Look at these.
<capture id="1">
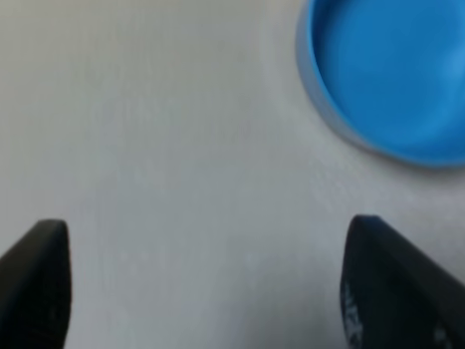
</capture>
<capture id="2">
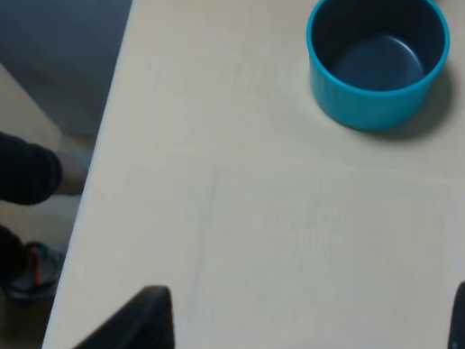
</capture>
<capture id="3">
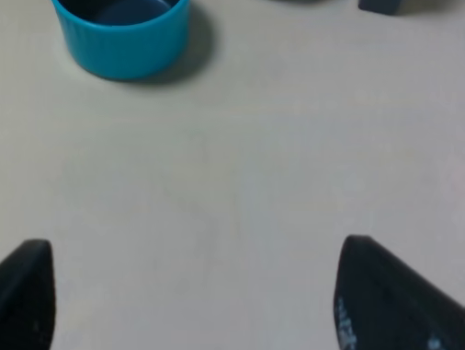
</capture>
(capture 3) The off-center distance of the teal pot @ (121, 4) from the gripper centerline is 5cm left.
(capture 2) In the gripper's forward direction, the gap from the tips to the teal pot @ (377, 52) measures 39cm.
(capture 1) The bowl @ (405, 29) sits 23cm from the gripper's fingertips.
